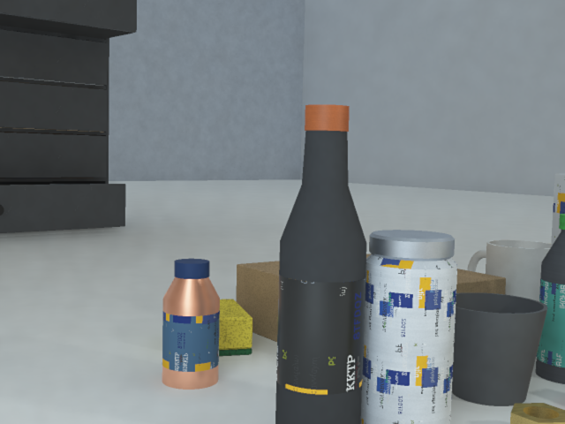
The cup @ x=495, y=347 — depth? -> Approximately 57.5 cm
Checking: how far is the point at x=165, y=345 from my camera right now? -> Approximately 61.6 cm
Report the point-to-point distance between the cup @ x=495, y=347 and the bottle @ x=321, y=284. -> Approximately 18.2 cm
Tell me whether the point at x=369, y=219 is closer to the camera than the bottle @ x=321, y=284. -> No
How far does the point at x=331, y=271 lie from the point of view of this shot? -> Approximately 47.7 cm
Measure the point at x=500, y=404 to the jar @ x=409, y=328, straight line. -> Approximately 15.3 cm
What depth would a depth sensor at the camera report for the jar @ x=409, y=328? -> Approximately 48.9 cm
